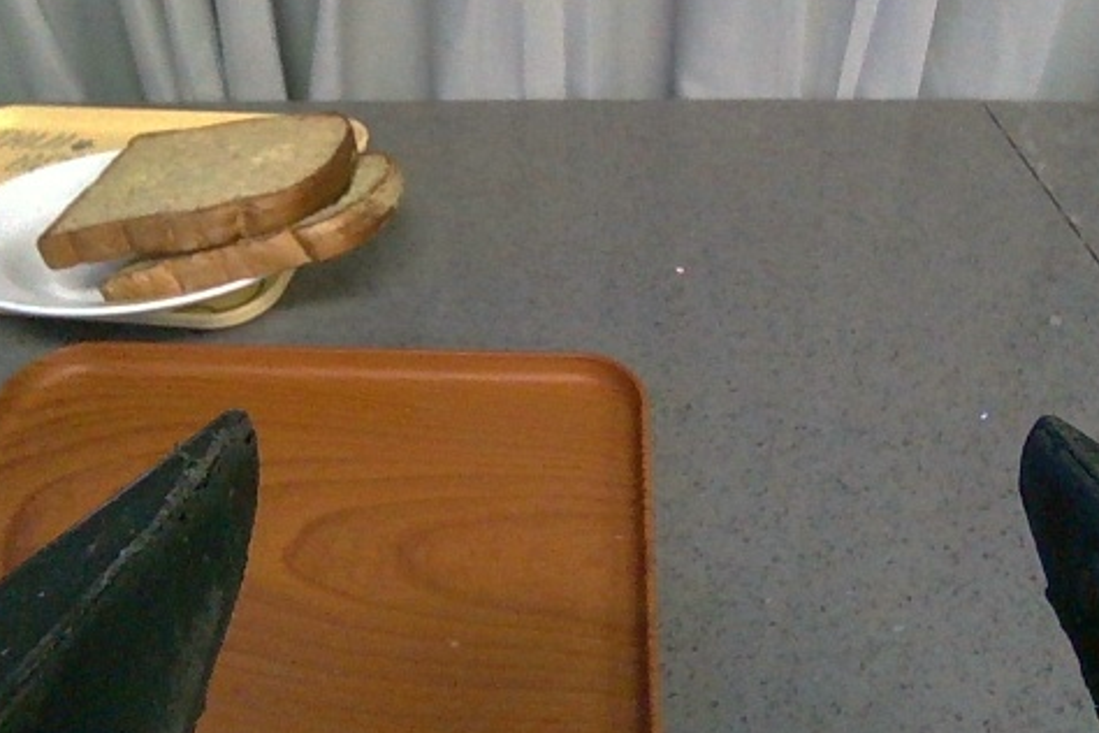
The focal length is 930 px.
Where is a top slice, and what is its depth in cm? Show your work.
Pixel: (209, 186)
Edges: (67, 207), (354, 165)
Size in pixels = sqrt((354 - 67)**2 + (207 - 165)**2) = 290 px
Actual size ~ 14.7 cm
Distance from the camera = focal length * actual size / size in pixels = 930 * 14.7 / 290 = 47.1 cm
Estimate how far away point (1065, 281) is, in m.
0.51
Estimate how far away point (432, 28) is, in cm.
68.6
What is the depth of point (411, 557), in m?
0.36
